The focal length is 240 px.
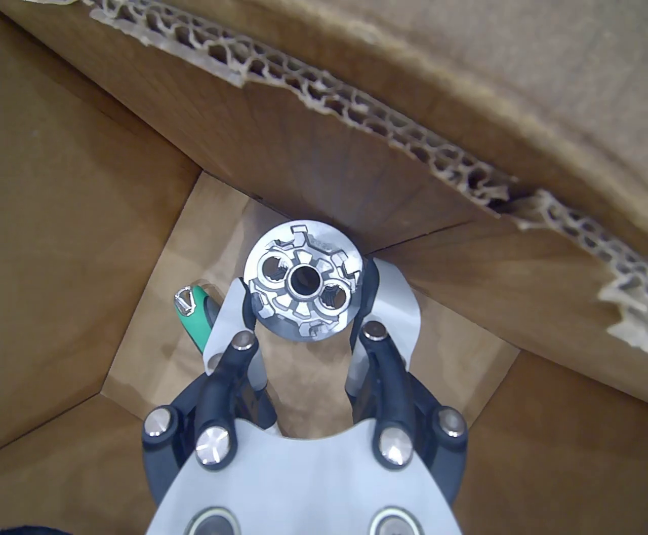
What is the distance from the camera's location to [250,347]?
0.280 feet

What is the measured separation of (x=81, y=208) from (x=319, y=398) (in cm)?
19.6

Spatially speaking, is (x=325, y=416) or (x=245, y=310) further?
(x=325, y=416)

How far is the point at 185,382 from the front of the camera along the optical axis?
8.02 inches

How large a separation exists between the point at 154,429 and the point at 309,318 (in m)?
0.067

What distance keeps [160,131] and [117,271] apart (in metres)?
0.097

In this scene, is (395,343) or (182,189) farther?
(182,189)

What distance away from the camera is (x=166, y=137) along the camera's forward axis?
0.439ft

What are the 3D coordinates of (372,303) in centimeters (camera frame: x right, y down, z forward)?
(2.2, 1.4, 9.4)

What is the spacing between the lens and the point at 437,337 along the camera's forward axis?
0.187m

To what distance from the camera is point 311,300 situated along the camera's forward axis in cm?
11.4

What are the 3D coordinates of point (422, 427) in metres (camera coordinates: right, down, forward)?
(0.031, 0.046, 0.070)

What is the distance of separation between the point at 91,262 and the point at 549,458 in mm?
289

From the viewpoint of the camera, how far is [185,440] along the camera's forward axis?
6.9 cm

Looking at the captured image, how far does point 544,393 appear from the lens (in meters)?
0.151

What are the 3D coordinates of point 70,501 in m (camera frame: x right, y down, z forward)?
(-0.151, 0.143, 0.134)

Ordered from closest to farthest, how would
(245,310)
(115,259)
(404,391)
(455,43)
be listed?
(455,43) → (404,391) → (245,310) → (115,259)

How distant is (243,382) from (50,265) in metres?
0.122

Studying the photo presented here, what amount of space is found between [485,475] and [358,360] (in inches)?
6.52

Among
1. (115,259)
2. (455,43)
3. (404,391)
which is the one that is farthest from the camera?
(115,259)

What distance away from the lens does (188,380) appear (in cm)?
20.3

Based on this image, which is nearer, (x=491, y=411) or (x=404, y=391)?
(x=404, y=391)

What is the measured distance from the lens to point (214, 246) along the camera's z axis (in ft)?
0.638
